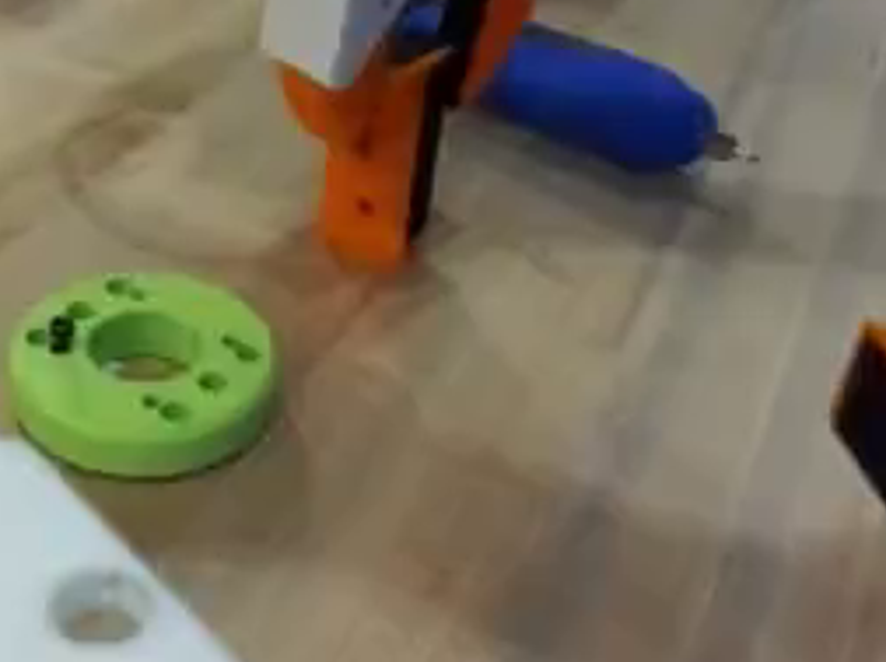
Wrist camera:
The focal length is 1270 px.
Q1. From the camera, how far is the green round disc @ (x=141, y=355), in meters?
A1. About 0.443 m

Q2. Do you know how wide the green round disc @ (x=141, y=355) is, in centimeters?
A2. About 8.5 cm

